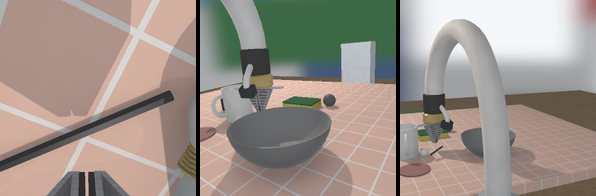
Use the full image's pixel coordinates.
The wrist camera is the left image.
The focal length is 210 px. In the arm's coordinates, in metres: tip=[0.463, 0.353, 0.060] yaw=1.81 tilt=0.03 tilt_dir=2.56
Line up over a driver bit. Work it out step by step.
Driver bit: at (86, 130)
Going straight down, the gripper lands at: (84, 140)
Error right in the picture ≈ 0.002 m
Error up in the picture ≈ 0.008 m
Picture right, in the arm's axes = (cos(yaw), sin(yaw)) = (cos(1.81), sin(1.81)) = (-0.237, 0.972)
Picture up, in the arm's axes = (-sin(yaw), cos(yaw)) = (-0.972, -0.237)
Move = error right * picture right + error up * picture up = 0.002 * (-0.237, 0.972) + 0.008 * (-0.972, -0.237) = (-0.008, 0.000) m
New position = tip + move = (0.463, 0.353) + (-0.008, 0.000) = (0.455, 0.353) m
Distance to move = sqrt((-0.008)^2 + 0.000^2) = 0.008 m
Lined up already (within 0.02 m)? 0.008 < 0.02, so yes
